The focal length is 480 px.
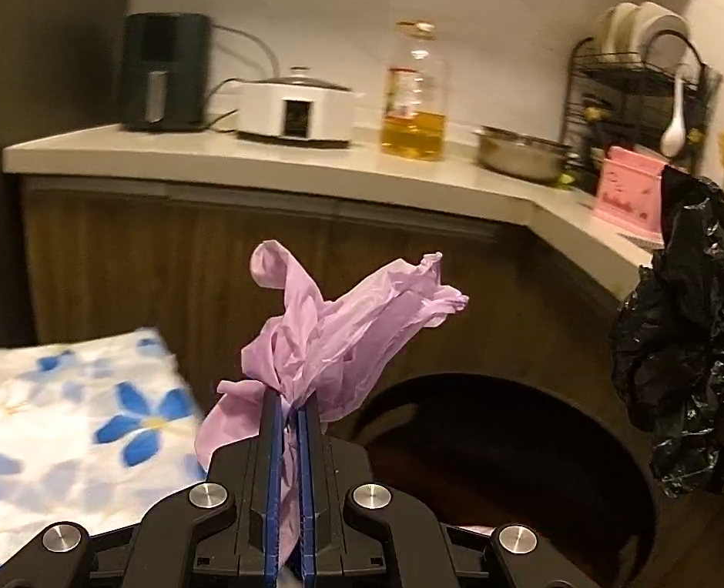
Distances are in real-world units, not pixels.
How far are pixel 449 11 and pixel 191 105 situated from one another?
0.762 m

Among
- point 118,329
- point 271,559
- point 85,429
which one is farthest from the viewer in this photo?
point 118,329

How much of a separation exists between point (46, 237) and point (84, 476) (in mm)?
670

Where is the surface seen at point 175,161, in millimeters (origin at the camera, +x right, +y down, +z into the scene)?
(-304, -222, 712)

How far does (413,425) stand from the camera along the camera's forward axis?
37.0 centimetres

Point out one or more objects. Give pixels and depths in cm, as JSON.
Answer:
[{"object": "cooker", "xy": [296, 109], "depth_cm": 92.1}, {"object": "dark round trash bin", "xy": [589, 440], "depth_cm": 33.1}, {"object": "dish rack", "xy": [635, 86], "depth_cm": 105.2}, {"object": "crumpled purple plastic bag", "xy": [335, 325], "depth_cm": 13.2}, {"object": "oil bottle", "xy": [412, 109], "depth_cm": 102.9}]

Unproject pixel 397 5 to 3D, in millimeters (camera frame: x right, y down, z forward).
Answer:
(124, -793, 1126)

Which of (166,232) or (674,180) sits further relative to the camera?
(166,232)

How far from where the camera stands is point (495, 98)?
124.7cm

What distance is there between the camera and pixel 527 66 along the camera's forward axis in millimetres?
1212

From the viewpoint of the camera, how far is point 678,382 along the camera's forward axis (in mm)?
135

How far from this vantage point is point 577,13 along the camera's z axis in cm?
114.4

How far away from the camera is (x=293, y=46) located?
1.146m

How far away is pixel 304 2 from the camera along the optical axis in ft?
3.618

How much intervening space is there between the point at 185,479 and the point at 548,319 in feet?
1.972

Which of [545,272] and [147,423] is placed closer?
[147,423]

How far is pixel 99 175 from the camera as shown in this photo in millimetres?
706

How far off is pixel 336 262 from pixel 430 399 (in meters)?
0.484
